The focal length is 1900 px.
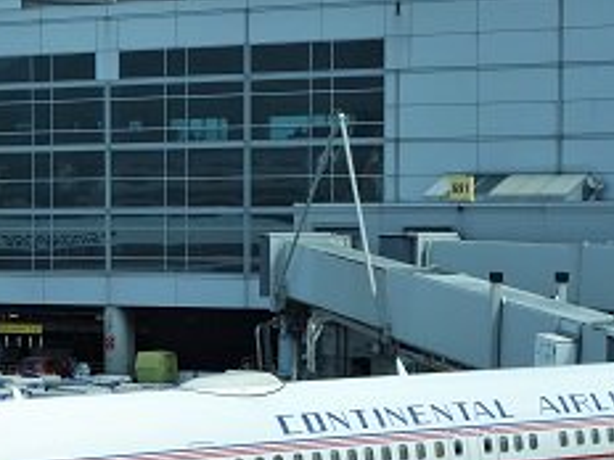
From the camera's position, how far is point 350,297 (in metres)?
73.5

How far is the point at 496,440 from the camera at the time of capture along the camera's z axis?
3914 cm

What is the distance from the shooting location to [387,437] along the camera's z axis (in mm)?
37488

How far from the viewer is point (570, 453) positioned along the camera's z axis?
1585 inches

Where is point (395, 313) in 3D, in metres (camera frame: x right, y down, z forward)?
(3.24, 3.06, 70.00)

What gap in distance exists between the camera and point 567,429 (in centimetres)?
4038

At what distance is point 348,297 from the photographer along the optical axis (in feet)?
242

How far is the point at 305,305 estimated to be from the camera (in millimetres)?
78900

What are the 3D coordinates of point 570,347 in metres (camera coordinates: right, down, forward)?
(8.00, 3.61, 58.65)

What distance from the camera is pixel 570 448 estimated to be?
40.3m

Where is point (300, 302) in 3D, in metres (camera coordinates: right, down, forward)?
(-0.28, 3.03, 79.39)

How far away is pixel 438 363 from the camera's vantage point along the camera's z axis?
68828 mm
